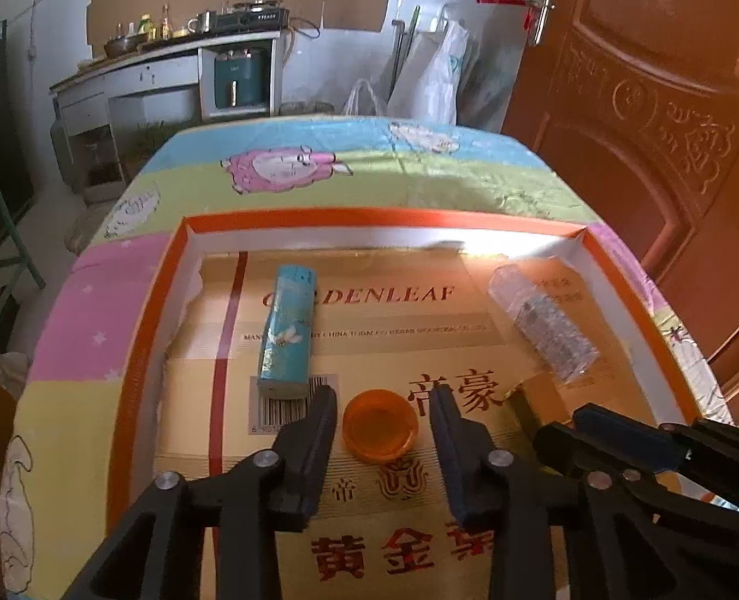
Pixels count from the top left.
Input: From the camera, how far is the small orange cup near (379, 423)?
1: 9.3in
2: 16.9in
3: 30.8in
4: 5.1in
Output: 4: 5.1in
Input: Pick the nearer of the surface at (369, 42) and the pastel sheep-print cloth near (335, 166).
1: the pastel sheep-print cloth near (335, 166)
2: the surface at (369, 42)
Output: 1: the pastel sheep-print cloth near (335, 166)
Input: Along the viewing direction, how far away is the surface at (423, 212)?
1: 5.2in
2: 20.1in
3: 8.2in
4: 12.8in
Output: 3: 8.2in
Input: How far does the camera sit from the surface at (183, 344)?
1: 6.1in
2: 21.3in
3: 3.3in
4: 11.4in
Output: 1: 6.1in
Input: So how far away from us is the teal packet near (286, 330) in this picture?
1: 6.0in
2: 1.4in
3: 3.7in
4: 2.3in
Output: 1: 6.0in
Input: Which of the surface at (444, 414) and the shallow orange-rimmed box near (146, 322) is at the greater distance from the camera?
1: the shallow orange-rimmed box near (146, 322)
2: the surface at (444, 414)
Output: 1: the shallow orange-rimmed box near (146, 322)
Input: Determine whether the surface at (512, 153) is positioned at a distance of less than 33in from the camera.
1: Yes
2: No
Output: 1: Yes
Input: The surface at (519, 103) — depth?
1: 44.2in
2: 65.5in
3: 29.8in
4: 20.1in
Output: 3: 29.8in
